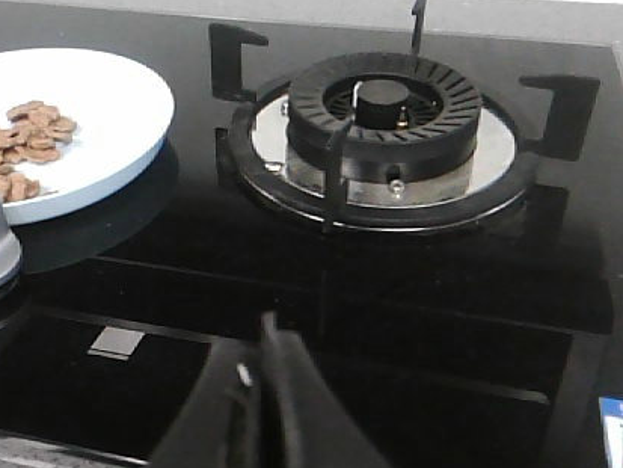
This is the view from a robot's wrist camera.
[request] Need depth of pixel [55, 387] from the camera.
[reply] 29.4 cm
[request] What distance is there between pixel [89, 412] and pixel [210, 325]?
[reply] 6.3 cm
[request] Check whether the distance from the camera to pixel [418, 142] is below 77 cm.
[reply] yes
